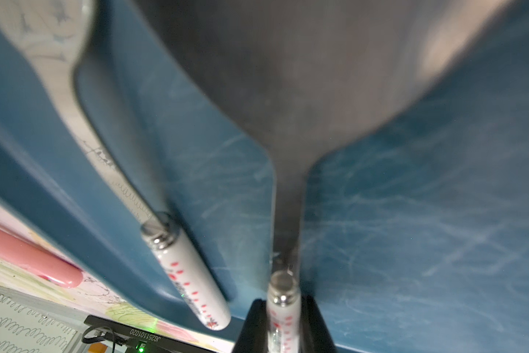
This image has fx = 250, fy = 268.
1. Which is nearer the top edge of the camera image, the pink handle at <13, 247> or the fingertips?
the pink handle at <13, 247>
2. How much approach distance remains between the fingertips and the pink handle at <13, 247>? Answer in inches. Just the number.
2
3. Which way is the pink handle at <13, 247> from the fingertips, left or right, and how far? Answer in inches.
6 left
